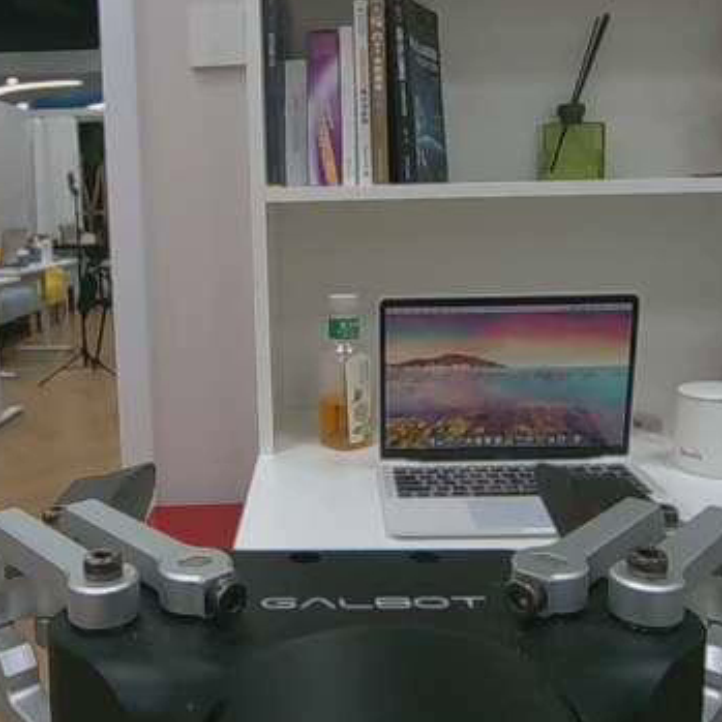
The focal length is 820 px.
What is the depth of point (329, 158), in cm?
108.3
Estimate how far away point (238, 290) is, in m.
1.284
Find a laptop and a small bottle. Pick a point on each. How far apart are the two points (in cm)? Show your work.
Laptop: pixel (497, 385), depth ~ 96.3 cm
Small bottle: pixel (346, 369), depth ~ 105.7 cm
Gap across the image ~ 17.4 cm
Depth gap = 105.7 - 96.3 = 9.4 cm
Distance = sqrt(gap across the image**2 + depth gap**2) = sqrt(17.4**2 + 9.4**2) = 19.8 cm
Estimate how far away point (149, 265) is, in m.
1.290
